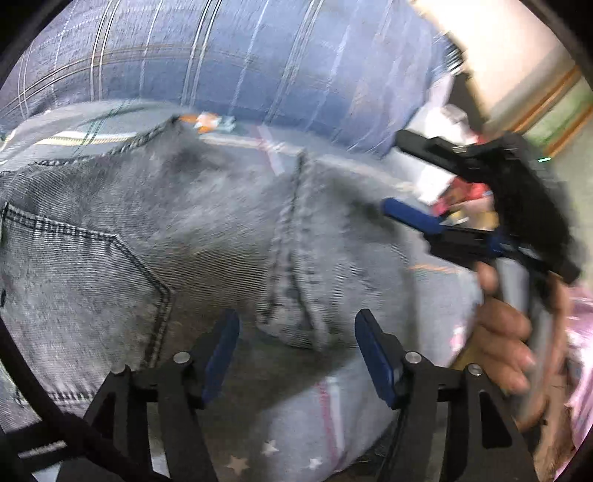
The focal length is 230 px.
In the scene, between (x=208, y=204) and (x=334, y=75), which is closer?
(x=208, y=204)

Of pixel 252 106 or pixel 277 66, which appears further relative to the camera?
pixel 252 106

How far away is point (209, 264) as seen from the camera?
0.483 ft

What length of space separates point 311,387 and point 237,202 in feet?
0.540

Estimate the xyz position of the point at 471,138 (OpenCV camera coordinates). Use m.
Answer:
(0.412, -0.273, 0.361)

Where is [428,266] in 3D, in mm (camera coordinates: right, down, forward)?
(240, 21, 360)

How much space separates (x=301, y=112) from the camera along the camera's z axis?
0.369 m

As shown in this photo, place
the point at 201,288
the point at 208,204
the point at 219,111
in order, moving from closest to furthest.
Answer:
1. the point at 201,288
2. the point at 208,204
3. the point at 219,111

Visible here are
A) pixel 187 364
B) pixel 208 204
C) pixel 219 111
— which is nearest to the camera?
pixel 187 364

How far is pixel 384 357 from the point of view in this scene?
7.9 cm

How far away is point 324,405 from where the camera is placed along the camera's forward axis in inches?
6.46

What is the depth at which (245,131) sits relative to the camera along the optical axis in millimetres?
299

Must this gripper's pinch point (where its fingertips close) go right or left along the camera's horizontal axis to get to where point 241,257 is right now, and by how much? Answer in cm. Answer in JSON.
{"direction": "left", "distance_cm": 3.8}

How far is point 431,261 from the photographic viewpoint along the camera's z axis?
37.5 cm

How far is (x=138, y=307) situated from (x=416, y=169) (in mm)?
587

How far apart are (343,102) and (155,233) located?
1.380ft

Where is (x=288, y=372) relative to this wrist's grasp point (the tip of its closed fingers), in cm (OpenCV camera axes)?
(-0.5, 5.7, 3.2)

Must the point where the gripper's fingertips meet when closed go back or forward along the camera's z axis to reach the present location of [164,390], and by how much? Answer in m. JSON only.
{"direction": "back", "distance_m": 0.074}

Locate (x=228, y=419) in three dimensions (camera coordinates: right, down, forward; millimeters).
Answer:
(-46, 114, 124)

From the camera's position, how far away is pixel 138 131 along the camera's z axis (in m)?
0.194

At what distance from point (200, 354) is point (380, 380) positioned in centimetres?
7.3

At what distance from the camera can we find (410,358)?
74 mm

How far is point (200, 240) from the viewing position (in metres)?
0.152

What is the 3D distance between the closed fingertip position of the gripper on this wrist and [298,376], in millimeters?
71

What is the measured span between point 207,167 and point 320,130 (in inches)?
12.59

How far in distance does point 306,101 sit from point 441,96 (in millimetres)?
441

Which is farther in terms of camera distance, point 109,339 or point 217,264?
point 217,264
